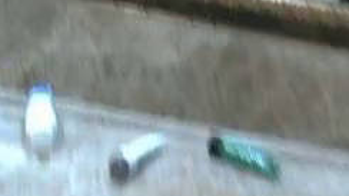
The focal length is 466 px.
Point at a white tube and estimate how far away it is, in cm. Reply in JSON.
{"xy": [136, 155], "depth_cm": 58.4}
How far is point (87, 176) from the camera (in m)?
0.553
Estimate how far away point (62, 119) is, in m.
0.694
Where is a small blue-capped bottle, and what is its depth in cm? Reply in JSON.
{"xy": [40, 119], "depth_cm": 58.3}
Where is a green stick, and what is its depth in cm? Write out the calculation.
Location: (245, 156)
Edges: (209, 140), (279, 168)
Size in the image = √((279 − 209)² + (168 − 140)²) = 75 px
Actual size ≈ 10.0 cm
Distance = focal length × actual size / size in the image = 466 × 10.0 / 75 = 62.1 cm
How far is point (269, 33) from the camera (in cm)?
72.7
